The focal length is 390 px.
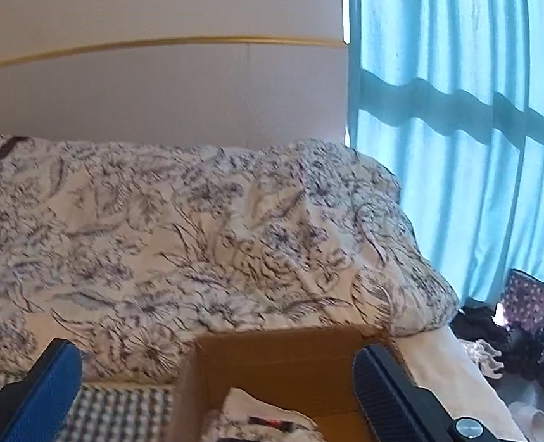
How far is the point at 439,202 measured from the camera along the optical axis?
4.791ft

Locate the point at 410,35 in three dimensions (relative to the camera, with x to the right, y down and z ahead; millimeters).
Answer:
(525, -678, 1264)

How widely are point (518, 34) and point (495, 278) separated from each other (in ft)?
3.538

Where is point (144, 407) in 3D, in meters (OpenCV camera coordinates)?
(-0.171, 0.259, 0.477)

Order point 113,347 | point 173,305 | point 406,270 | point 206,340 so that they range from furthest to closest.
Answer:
point 406,270, point 173,305, point 113,347, point 206,340

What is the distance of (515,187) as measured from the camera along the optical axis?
1.437 metres

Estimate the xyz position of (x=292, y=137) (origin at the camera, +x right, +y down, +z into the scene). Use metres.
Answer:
(0.071, -0.276, 1.282)

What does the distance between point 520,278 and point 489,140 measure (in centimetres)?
71.0

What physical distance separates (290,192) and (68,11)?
104.9cm

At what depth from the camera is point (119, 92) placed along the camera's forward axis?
1179 millimetres

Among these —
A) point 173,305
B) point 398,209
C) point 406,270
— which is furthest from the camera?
point 398,209

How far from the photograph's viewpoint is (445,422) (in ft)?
0.261

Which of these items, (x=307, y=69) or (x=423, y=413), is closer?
(x=423, y=413)

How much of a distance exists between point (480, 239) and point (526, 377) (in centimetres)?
63.6

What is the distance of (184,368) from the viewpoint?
0.364 m

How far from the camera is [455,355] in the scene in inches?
23.28

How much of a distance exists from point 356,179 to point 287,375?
53.7cm

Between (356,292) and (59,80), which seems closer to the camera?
(356,292)

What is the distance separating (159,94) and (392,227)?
2.817 feet

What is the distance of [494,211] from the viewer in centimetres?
149.3

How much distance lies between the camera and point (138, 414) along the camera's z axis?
0.465 metres

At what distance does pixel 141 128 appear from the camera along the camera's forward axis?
4.016ft

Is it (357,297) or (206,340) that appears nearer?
(206,340)
